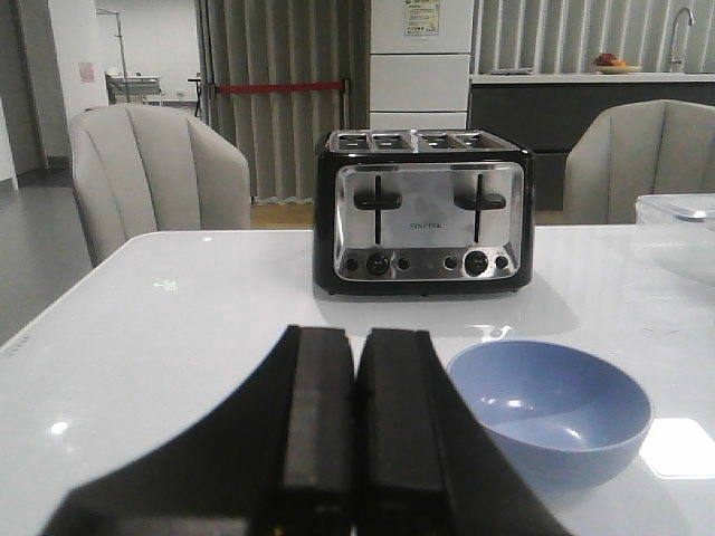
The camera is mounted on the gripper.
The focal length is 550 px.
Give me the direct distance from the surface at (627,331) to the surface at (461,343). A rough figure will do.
179 mm
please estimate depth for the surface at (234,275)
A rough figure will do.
740 mm
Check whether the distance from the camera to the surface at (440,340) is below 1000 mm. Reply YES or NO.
YES
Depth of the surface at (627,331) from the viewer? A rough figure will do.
580 mm
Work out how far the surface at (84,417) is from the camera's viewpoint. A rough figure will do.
442 mm
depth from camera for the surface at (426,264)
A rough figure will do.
640 mm
